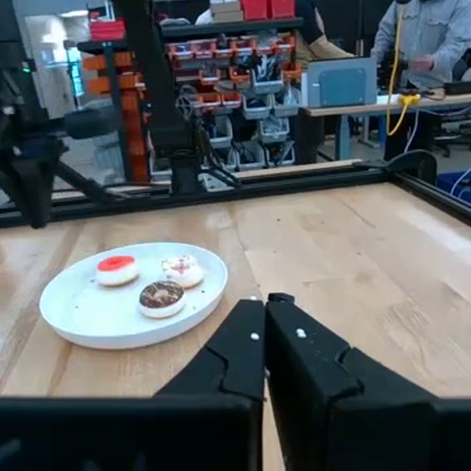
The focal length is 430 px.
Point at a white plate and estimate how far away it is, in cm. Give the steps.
Location: (89, 311)
Opposite edges: (45, 318), (227, 273)
Size in the image = √((227 − 45)² + (318 − 273)²) = 187 px
Physical size ≈ 18.7 cm
Distance = focal length × physical size ÷ size in the image = 430 × 18.7 ÷ 187 = 43.0 cm
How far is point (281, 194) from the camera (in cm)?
75.6
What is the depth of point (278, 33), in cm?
224.1
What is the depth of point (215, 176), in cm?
77.0
